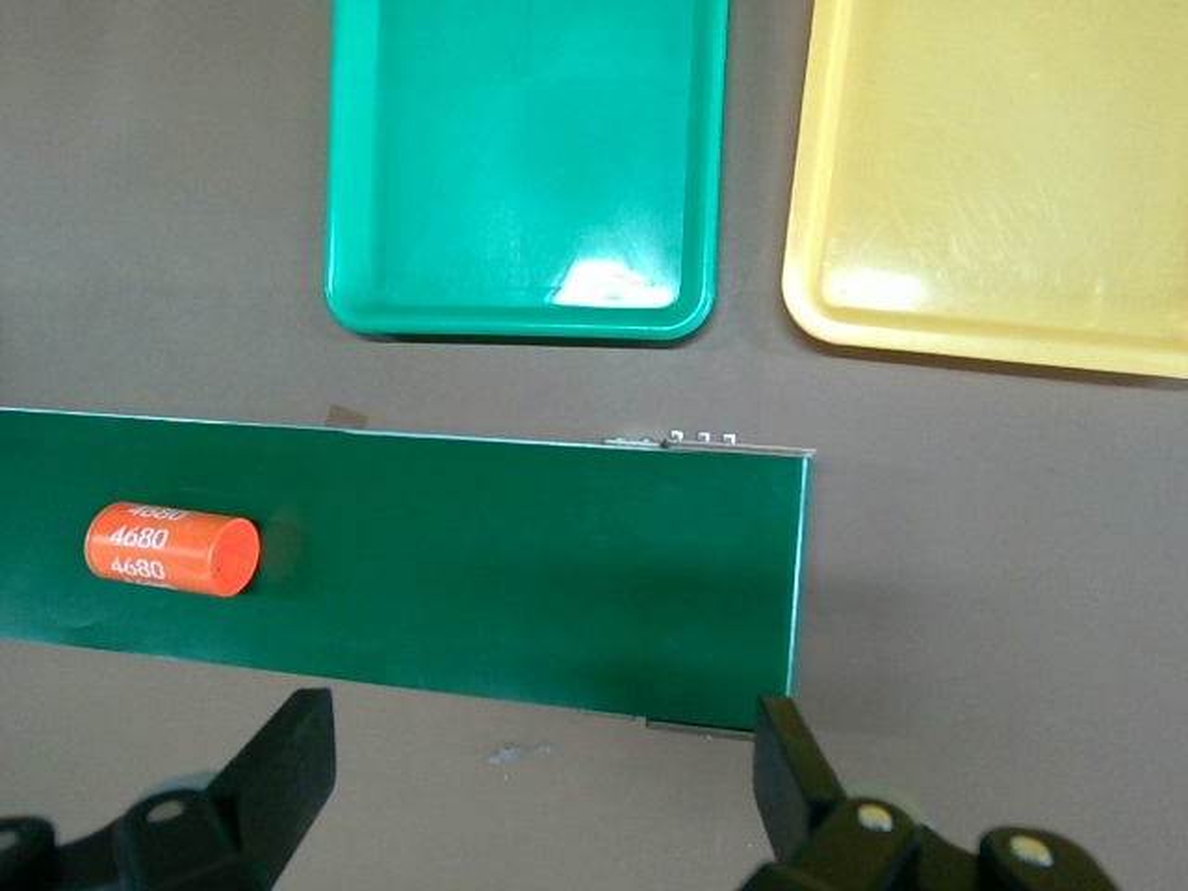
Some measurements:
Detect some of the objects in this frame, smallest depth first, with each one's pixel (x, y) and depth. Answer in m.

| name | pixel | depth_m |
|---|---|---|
| green plastic tray | [652, 583] | 0.396 |
| orange cylinder | [218, 555] | 0.412 |
| yellow plastic tray | [999, 179] | 0.421 |
| green plastic tray | [498, 167] | 0.472 |

